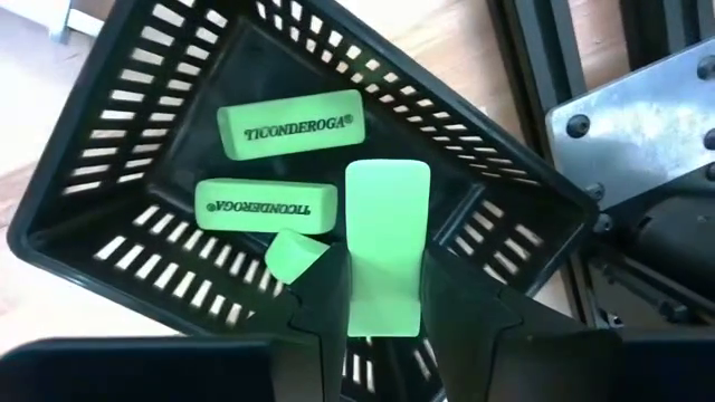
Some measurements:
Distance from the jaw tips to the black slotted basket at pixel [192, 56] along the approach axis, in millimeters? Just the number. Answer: 44
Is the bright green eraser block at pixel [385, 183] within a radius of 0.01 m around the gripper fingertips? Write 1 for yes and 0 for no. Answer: 0
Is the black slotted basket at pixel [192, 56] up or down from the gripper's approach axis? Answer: up
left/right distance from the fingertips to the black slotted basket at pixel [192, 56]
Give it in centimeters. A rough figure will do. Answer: left by 7
